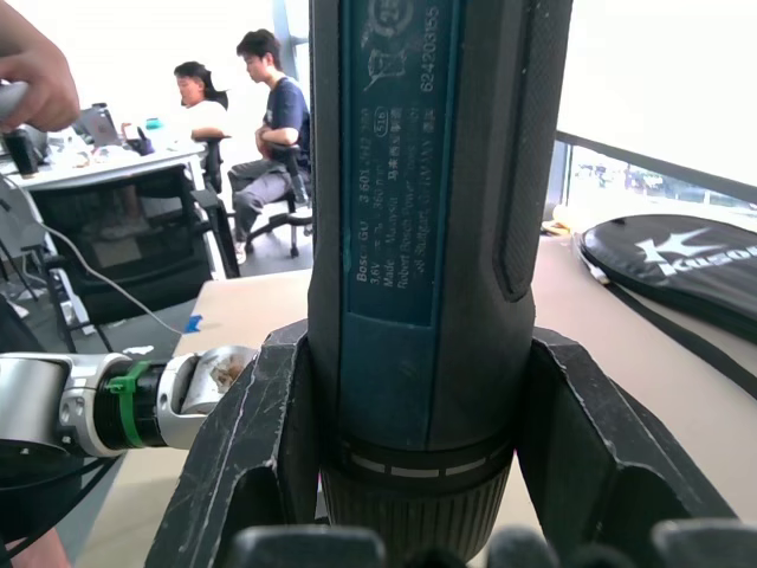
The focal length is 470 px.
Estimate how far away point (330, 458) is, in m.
0.080
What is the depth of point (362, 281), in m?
0.066
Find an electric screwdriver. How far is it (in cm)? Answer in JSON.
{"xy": [442, 101], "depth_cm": 5.8}
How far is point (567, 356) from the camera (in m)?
0.073
